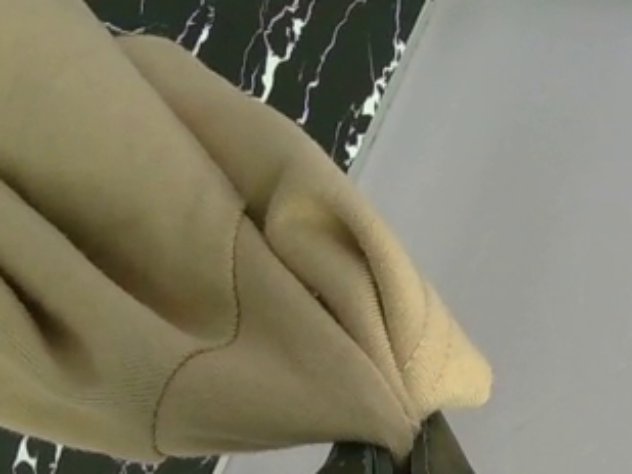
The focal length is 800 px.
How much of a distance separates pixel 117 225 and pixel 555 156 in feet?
1.444

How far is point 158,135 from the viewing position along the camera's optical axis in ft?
0.513

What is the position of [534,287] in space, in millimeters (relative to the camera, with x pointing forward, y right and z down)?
(507, 142, 32)

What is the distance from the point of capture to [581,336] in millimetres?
475

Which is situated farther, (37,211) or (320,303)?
(37,211)

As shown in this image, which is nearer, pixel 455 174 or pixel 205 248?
pixel 205 248

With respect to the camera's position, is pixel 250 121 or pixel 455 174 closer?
pixel 250 121

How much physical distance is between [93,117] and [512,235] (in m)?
0.415

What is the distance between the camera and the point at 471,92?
60.3 centimetres

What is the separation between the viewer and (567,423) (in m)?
0.457

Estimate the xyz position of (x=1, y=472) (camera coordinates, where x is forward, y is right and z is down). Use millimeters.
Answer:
(398, -152, 115)

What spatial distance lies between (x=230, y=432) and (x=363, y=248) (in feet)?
0.122

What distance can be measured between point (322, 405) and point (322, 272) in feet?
0.076

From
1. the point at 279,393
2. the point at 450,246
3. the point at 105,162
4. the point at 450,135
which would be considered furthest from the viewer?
the point at 450,135

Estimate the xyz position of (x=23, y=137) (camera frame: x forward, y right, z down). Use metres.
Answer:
(0.157, -0.054, -0.018)

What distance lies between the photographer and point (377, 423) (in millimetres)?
116

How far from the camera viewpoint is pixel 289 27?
1.605 ft

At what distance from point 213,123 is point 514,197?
413mm

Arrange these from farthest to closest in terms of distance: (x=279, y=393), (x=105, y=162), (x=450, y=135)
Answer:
(x=450, y=135)
(x=105, y=162)
(x=279, y=393)

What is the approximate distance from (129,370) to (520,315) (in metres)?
0.404

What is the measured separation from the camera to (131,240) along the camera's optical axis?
0.493ft

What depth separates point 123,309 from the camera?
14.1 centimetres

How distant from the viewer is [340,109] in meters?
0.536
